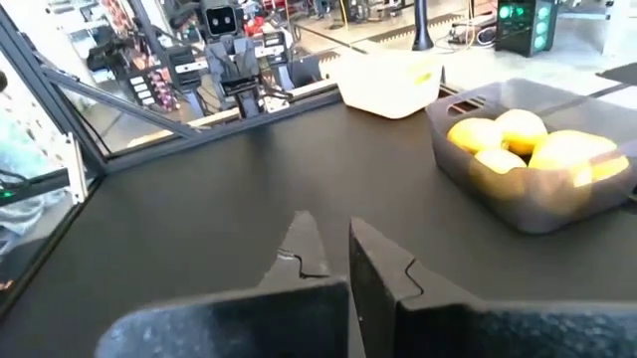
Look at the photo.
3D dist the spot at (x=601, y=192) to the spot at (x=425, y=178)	7.1 inches
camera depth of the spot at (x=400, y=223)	14.7 inches
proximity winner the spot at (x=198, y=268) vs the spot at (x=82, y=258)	The spot at (x=198, y=268)
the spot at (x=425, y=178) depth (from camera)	17.0 inches
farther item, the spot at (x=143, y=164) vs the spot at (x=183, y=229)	The spot at (x=143, y=164)
